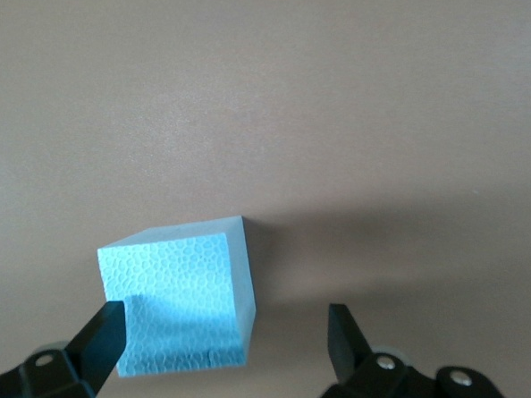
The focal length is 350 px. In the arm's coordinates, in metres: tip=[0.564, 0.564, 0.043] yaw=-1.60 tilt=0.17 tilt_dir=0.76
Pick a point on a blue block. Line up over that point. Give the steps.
Blue block: pixel (180, 295)
Spot straight below the gripper: (229, 310)
Error right in the picture ≈ -0.016 m
Error up in the picture ≈ 0.013 m
Picture right, in the arm's axes = (cos(yaw), sin(yaw)) = (cos(-1.60), sin(-1.60)) = (-0.029, -1.000)
Picture up, in the arm's axes = (-sin(yaw), cos(yaw)) = (1.000, -0.029)
Move = error right · picture right + error up · picture up = -0.016 · (-0.029, -1.000) + 0.013 · (1.000, -0.029) = (0.013, 0.016) m
Target = tip + move = (0.564, 0.564) + (0.013, 0.016) = (0.577, 0.580) m
Length of the move = √(0.013² + 0.016²) = 0.021 m
Lined up to begin with (within 0.02 m)? 0.021 ≥ 0.02, so no
